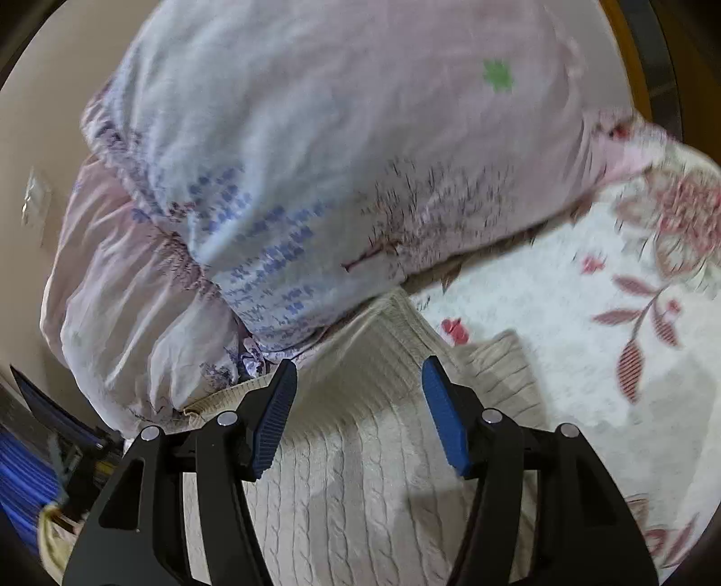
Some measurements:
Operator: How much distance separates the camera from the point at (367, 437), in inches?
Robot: 6.2
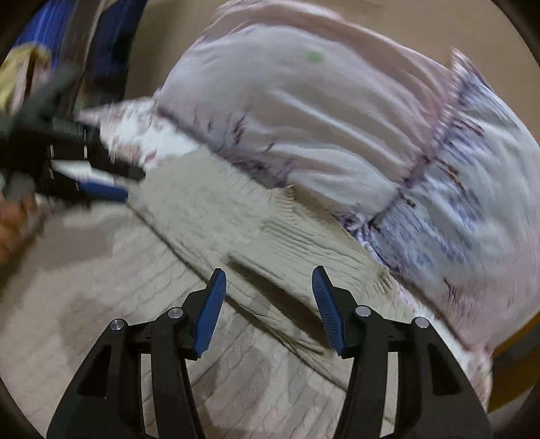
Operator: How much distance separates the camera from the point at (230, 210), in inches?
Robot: 10.4
